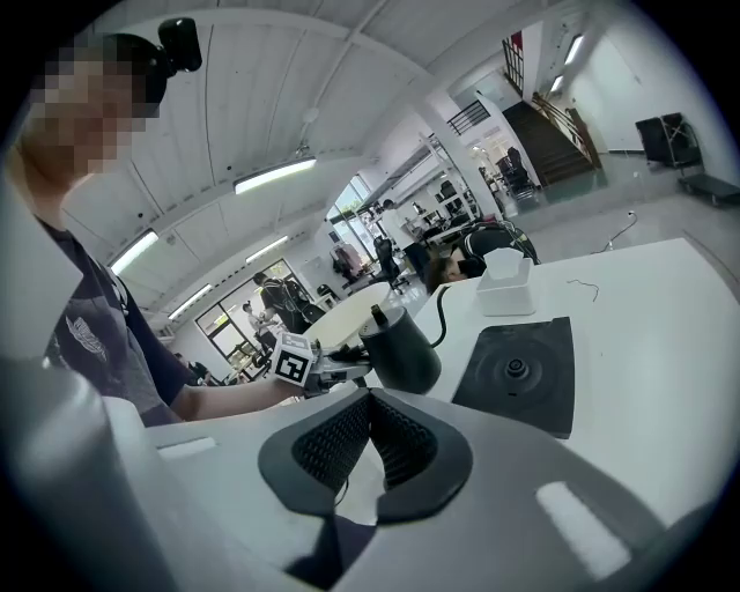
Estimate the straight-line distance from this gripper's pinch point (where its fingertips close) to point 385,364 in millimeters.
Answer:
224

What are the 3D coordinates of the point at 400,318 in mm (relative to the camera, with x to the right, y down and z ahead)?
(55, 33, 319)

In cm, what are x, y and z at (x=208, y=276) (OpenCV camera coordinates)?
(-360.5, -53.0, 306.0)

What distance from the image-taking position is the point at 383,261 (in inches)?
120.67

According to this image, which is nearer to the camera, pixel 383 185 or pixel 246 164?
pixel 246 164

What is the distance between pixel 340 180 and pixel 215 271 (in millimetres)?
3514

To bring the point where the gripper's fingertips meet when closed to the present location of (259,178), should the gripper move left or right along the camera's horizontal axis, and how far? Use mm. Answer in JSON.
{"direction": "left", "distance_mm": 1285}

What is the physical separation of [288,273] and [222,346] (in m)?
2.93

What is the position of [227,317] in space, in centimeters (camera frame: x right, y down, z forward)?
(-414.1, 48.2, 421.9)

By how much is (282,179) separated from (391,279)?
2.56m

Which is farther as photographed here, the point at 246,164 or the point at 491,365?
the point at 246,164

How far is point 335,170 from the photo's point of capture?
308.2 cm

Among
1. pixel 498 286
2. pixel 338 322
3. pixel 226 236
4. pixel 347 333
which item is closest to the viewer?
pixel 498 286

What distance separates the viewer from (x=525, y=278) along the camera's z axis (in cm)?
30.6

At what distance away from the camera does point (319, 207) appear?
410.4 cm

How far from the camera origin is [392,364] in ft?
1.02

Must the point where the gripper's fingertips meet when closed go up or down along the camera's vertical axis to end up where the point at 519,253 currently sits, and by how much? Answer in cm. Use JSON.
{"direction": "up", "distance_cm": 15.6}

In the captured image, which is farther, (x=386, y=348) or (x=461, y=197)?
(x=461, y=197)

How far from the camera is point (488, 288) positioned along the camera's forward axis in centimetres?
37.9

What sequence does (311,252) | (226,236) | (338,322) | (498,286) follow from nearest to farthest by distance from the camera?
(498,286)
(338,322)
(226,236)
(311,252)

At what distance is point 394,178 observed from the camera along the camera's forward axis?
8.801 feet

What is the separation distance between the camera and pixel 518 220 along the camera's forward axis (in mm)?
2275

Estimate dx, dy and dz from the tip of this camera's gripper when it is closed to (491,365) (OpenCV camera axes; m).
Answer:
(0.211, 0.057, 0.144)

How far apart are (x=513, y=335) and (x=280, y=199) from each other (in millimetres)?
3830

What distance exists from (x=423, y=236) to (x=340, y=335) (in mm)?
2516

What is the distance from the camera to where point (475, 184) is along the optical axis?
6.998ft

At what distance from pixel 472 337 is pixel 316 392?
1.162 ft
